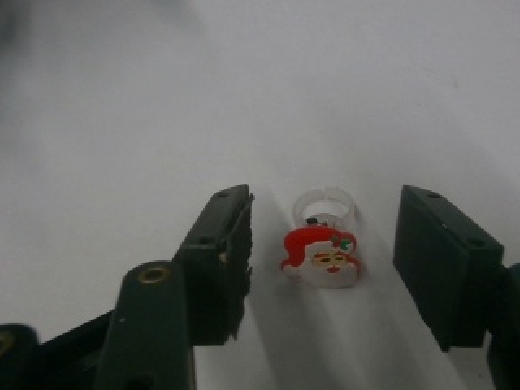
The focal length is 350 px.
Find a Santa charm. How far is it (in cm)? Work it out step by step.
Pixel: (320, 264)
Edge pixels: (285, 237), (355, 237)
Span in pixels = 355 − 285 = 70 px
Actual span ≈ 1.9 cm
Distance = focal length × actual span ÷ span in pixels = 350 × 1.9 ÷ 70 = 9.5 cm
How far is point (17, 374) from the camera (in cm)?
4.7
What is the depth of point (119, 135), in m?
0.144
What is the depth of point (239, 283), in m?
0.081
